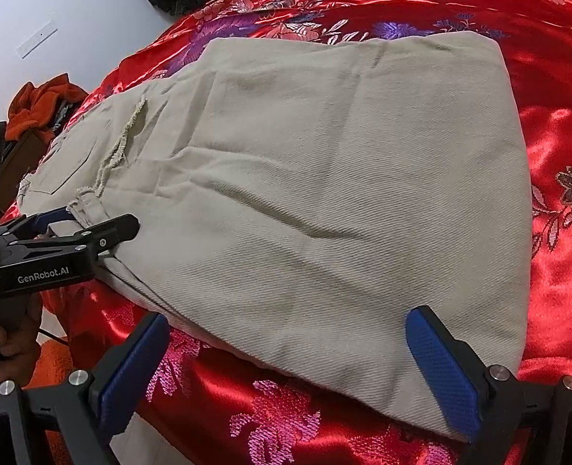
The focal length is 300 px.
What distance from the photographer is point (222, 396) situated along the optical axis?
0.344 ft

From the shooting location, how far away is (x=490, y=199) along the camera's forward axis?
0.098m

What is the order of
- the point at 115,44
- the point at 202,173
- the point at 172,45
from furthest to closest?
1. the point at 115,44
2. the point at 172,45
3. the point at 202,173

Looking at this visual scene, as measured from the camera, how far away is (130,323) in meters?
0.138

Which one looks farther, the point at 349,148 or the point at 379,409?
the point at 349,148

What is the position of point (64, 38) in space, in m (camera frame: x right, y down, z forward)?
(-1.548, -1.356, 1.293)

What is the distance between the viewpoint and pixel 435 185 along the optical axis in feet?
0.369

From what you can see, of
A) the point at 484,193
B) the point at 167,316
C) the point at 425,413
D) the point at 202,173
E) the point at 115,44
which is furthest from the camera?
the point at 115,44

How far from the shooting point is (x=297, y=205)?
0.436ft

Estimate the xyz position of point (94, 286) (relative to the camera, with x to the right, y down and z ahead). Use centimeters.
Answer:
(-12.5, 3.5, 16.3)

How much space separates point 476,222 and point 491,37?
226mm

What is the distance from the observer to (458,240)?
0.310ft

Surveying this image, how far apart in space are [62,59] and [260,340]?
7.639 ft

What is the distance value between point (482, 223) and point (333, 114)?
104 millimetres

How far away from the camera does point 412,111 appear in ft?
0.459

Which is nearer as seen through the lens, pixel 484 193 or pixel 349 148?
pixel 484 193

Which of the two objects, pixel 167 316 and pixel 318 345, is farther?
pixel 167 316

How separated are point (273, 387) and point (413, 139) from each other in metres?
0.128

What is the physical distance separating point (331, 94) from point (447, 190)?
100 mm

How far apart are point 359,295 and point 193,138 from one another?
0.560 ft

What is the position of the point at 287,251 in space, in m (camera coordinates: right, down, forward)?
(0.001, 0.008, 0.119)

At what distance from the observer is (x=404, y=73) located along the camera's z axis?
145 mm

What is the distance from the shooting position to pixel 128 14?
166.0cm
